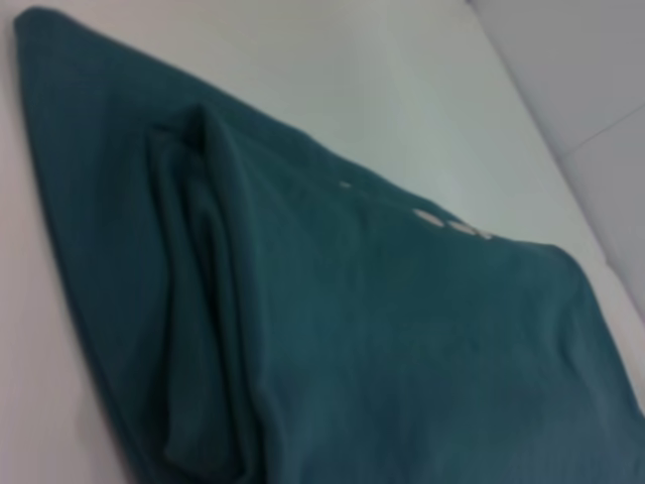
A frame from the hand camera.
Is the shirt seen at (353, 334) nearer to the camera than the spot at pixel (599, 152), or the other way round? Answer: shirt seen at (353, 334)
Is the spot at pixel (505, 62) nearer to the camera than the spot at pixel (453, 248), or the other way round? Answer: spot at pixel (453, 248)
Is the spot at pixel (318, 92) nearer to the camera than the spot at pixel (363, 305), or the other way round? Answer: spot at pixel (363, 305)
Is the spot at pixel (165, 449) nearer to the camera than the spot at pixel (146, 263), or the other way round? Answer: spot at pixel (165, 449)
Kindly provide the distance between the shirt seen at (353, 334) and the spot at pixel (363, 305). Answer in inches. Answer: 1.1
